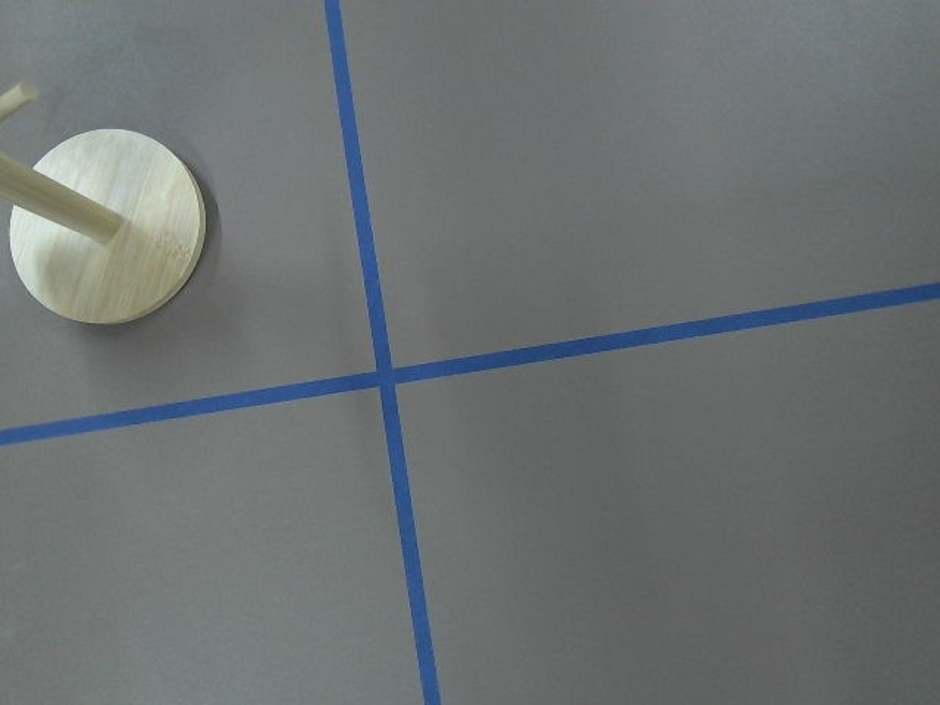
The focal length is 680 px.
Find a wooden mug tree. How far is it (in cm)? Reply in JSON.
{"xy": [109, 213], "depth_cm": 42.9}
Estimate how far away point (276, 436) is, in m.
0.433
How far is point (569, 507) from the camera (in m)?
0.419
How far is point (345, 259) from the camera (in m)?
0.441
